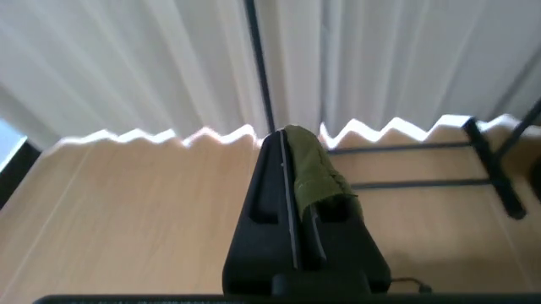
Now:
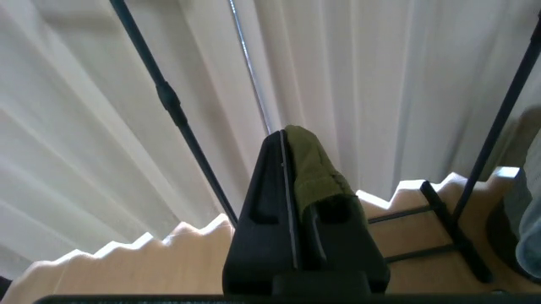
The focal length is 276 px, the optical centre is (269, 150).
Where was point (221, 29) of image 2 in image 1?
out of view
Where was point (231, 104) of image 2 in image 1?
out of view
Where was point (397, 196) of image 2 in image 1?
[436, 130]
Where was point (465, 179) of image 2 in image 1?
[516, 122]
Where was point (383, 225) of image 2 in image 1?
[415, 154]
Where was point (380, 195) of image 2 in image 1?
[419, 124]
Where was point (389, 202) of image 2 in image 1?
[426, 133]
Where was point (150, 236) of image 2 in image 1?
[173, 134]
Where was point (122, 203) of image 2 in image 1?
[151, 84]
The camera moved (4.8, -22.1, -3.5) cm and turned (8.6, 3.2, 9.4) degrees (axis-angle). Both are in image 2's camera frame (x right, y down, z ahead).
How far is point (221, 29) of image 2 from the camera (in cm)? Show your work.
In image 1: out of view, so can't triangulate
Estimated depth: about 63.3 cm
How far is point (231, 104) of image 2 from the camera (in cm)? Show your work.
In image 1: out of view, so can't triangulate
Estimated depth: about 80.3 cm
